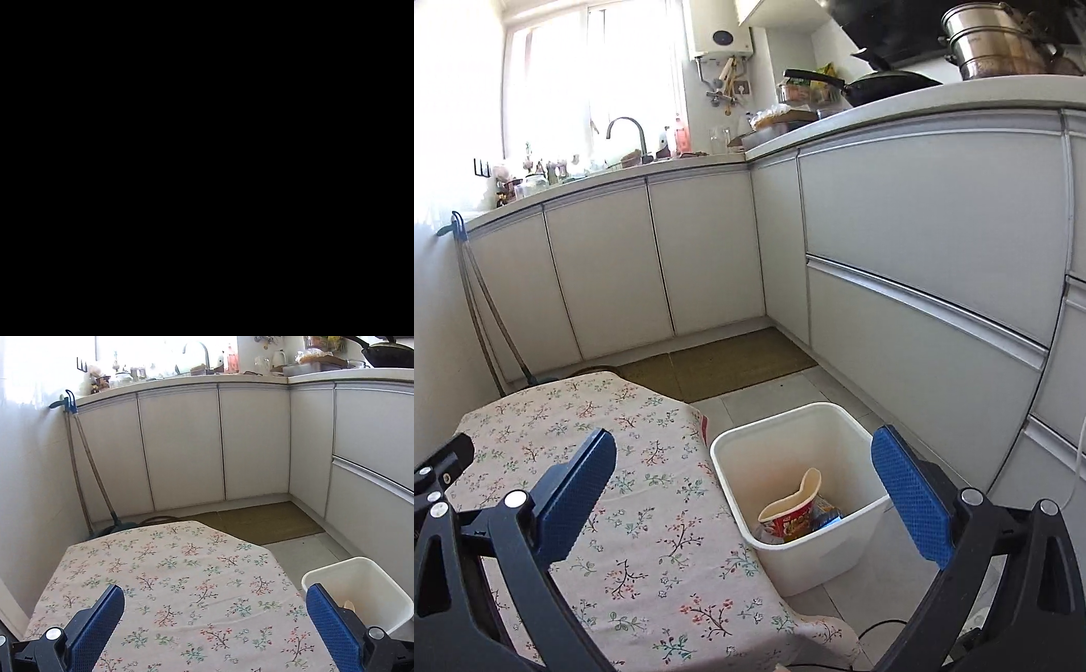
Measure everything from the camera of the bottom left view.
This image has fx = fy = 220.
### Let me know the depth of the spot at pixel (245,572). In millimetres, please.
474 millimetres from the camera.

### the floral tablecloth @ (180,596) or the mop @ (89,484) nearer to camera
The floral tablecloth is closer.

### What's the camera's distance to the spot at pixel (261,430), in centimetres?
Roughly 114.5 centimetres.

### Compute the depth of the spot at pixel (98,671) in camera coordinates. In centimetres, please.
26.5 centimetres.

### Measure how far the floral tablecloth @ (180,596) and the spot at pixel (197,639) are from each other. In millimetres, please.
Just about 110 millimetres.

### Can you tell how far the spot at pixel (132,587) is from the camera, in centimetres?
Approximately 45.9 centimetres.

